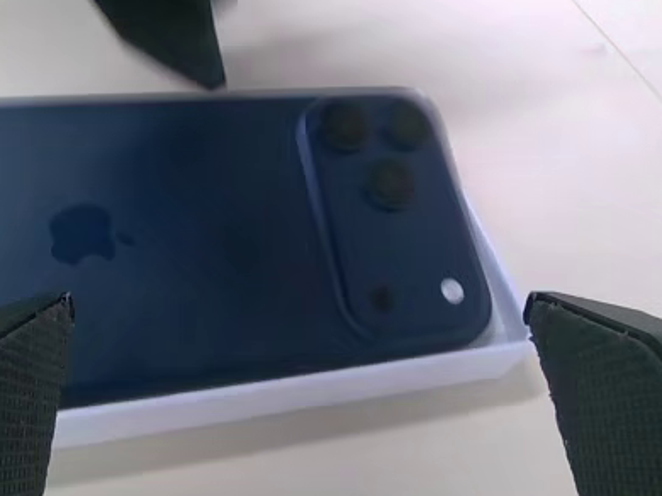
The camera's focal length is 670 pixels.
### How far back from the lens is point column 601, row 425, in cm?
Looks like 8.6 cm.

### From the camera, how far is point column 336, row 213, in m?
It's about 0.191 m away.

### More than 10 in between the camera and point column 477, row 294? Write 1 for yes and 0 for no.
0

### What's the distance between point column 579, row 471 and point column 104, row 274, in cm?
roughly 11.4 cm

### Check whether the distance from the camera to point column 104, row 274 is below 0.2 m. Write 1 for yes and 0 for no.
1

